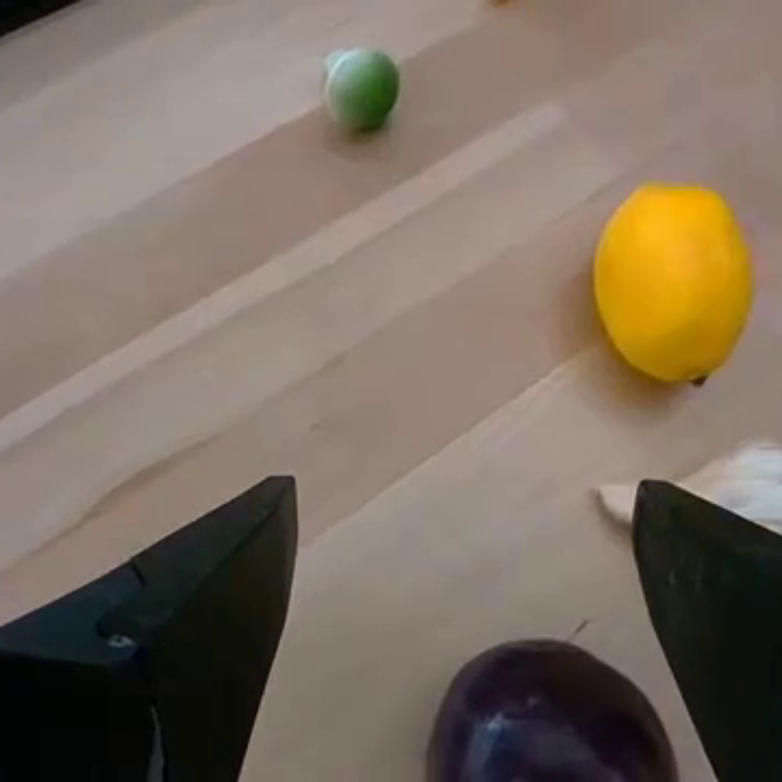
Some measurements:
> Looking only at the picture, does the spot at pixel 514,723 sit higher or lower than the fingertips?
lower
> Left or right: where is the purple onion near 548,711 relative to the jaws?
right
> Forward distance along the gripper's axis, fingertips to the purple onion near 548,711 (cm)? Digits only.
4.5
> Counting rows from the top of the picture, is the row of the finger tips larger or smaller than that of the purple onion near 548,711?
smaller
